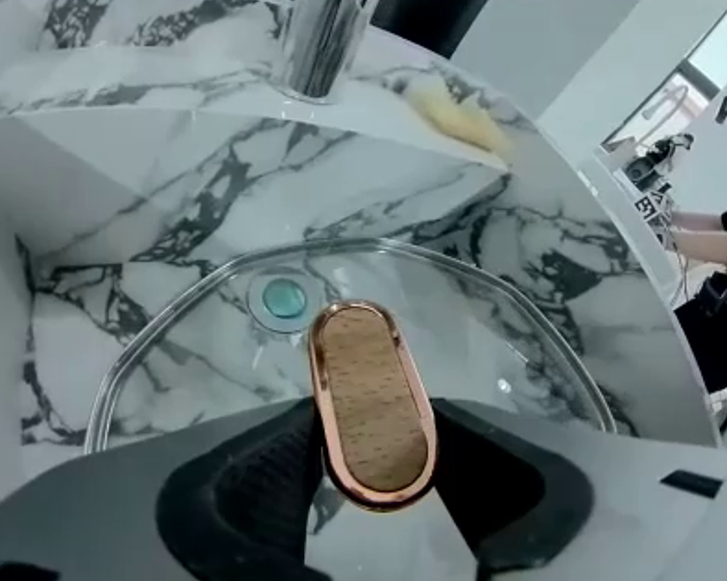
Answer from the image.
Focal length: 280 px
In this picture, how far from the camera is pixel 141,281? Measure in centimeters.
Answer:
18.2
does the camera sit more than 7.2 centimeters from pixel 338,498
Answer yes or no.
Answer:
Yes.
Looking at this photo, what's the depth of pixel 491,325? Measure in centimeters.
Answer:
28.1
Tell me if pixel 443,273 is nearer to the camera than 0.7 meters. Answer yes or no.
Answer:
Yes.
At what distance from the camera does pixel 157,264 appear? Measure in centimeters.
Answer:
19.4
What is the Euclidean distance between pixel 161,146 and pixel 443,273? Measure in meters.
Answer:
0.287
